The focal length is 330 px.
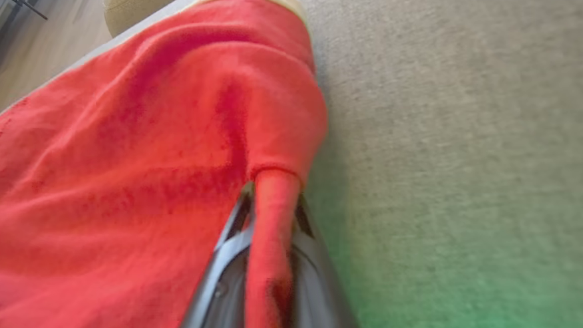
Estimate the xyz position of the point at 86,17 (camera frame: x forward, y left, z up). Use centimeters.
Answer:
(150.6, 99.7, 71.6)

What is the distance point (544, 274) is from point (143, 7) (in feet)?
1.701

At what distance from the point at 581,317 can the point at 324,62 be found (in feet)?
0.363

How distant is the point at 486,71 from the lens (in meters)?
0.105

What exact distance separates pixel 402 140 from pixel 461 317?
0.171ft

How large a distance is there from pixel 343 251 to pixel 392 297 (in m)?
0.018

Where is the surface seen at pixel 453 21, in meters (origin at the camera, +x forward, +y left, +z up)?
(0.119, -0.057, 0.050)

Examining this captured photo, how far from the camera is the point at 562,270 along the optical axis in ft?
0.259

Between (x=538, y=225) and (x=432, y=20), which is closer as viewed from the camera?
(x=538, y=225)

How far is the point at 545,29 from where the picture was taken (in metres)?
0.103

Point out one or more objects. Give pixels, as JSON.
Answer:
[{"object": "folded red garment", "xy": [105, 173]}]

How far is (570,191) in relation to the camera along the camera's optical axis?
84mm

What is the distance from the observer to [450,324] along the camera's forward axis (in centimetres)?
8.4

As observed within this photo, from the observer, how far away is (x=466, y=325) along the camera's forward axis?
8.2 centimetres

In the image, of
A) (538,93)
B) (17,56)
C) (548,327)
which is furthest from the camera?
(17,56)

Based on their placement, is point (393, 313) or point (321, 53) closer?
point (393, 313)

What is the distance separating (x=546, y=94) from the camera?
9.6cm

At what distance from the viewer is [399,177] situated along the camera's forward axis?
0.340 feet
